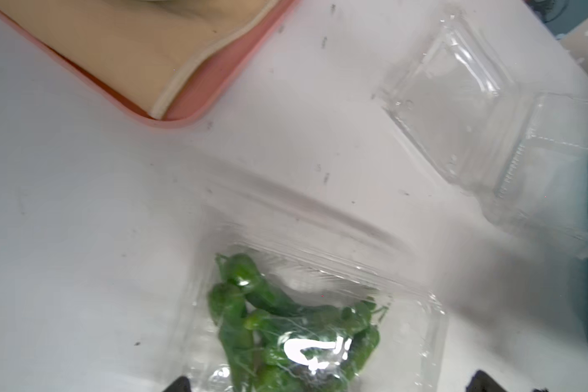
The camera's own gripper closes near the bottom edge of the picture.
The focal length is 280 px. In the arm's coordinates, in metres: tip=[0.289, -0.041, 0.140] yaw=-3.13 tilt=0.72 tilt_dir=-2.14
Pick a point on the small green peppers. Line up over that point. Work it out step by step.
Small green peppers: at (269, 331)
Spot straight below the gripper: (264, 333)
Gap right in the picture ≈ 0.003 m
Gap up in the picture ≈ 0.001 m
Picture right, in the arm's axes = (cos(yaw), sin(yaw)) = (cos(-3.13), sin(-3.13)) = (-1.000, -0.012)
Picture up, in the arm's axes = (-sin(yaw), cos(yaw)) = (0.012, -1.000)
Move = gap right × picture right + gap up × picture up = 0.003 × (-1.000, -0.012) + 0.001 × (0.012, -1.000) = (-0.003, -0.001) m
New position = tip + move = (0.289, -0.041) + (-0.003, -0.001) = (0.286, -0.042) m
Distance to move = √((-0.003)² + (-0.001)²) = 0.003 m
Already lined up (within 0.02 m)? 0.003 < 0.02, so yes
